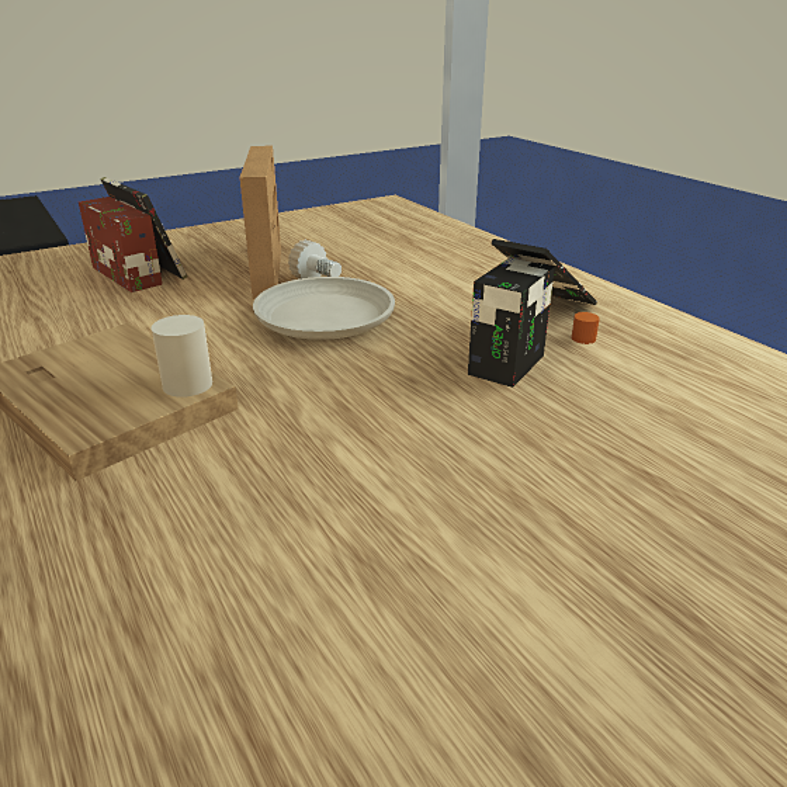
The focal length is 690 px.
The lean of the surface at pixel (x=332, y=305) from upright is 90 deg.
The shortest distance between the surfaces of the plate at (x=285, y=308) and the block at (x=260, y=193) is 0.3 in.
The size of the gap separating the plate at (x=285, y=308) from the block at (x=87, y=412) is 4.1 in.
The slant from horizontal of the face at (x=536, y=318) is 90 deg.
